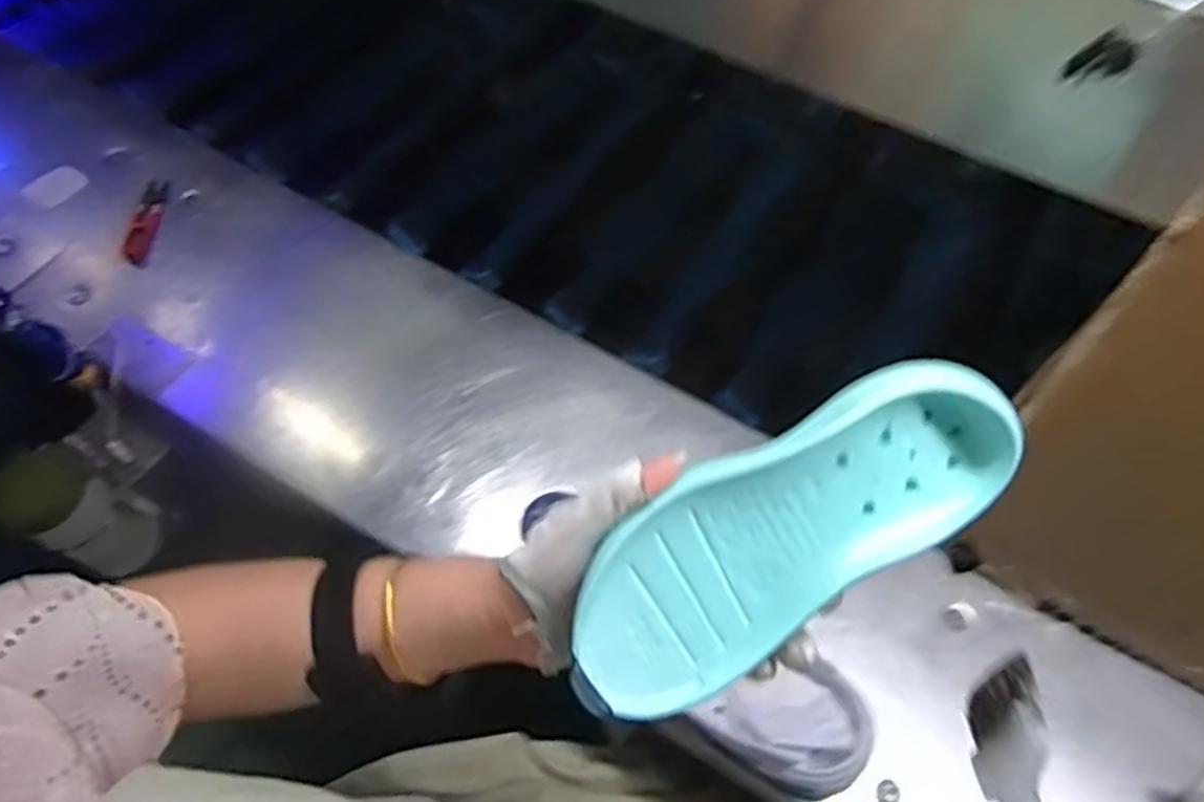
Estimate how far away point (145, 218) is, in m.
0.759
